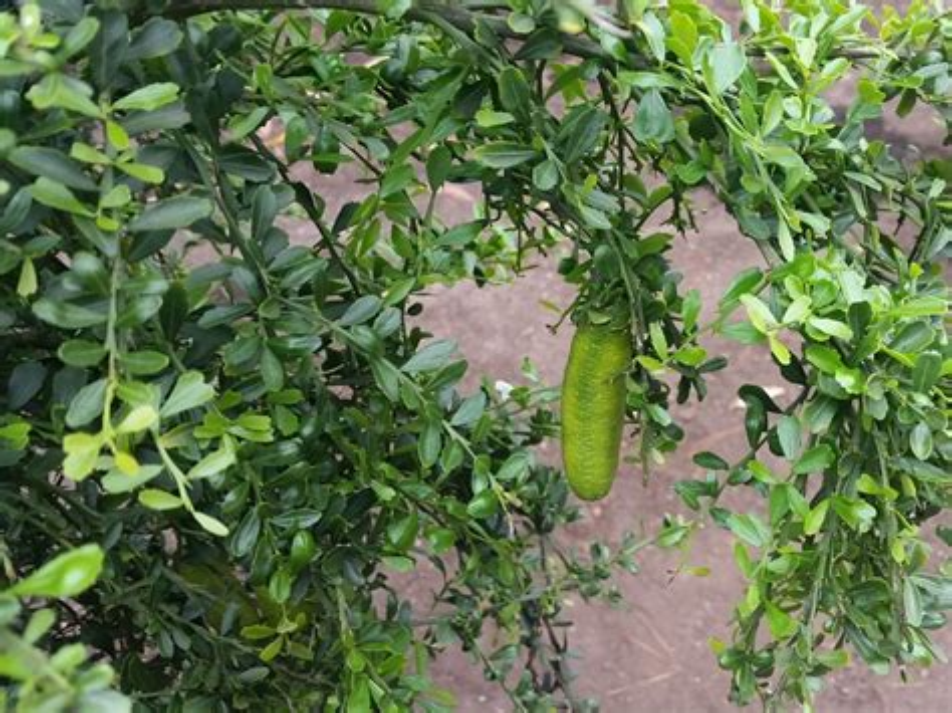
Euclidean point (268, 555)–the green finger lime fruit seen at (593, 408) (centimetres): 15
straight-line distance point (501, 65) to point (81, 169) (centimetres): 17
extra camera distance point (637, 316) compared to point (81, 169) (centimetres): 13
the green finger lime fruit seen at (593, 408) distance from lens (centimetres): 84
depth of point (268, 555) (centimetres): 79
